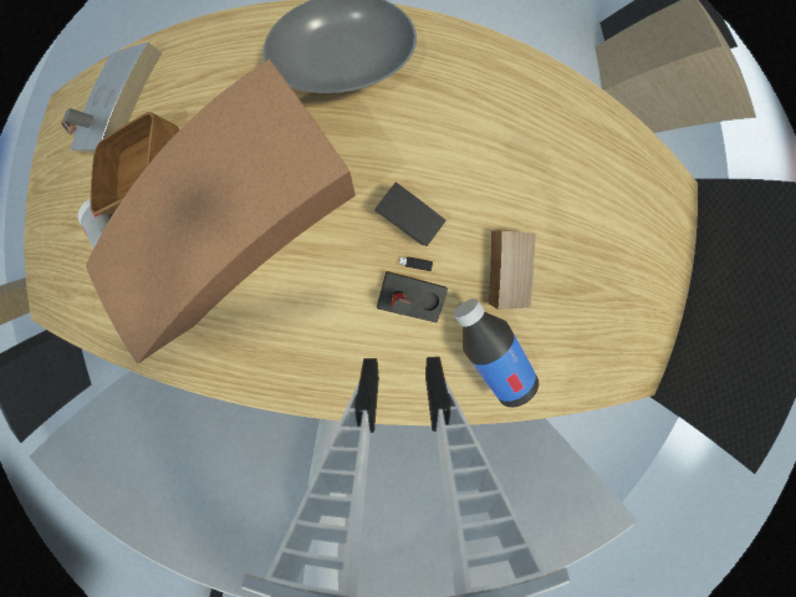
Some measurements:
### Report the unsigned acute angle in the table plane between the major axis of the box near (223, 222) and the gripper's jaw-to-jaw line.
32 deg

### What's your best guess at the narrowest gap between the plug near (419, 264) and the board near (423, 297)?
10 millimeters

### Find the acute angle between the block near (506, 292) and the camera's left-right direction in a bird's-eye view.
89 deg

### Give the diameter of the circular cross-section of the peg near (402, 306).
16 millimeters

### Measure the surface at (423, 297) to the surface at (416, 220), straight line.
86 millimeters

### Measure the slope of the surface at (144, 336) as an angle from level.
0 deg

